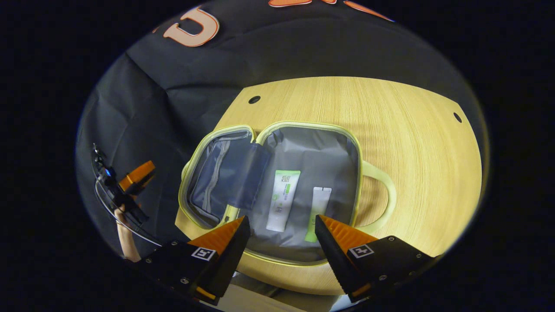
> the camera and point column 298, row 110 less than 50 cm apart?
yes
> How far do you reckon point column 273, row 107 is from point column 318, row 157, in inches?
about 11.5 in
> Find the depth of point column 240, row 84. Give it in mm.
about 569 mm
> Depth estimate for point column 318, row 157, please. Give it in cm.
about 30.7 cm
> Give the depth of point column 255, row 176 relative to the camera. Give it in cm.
about 30.1 cm
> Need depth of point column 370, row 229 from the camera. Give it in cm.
about 15.3 cm
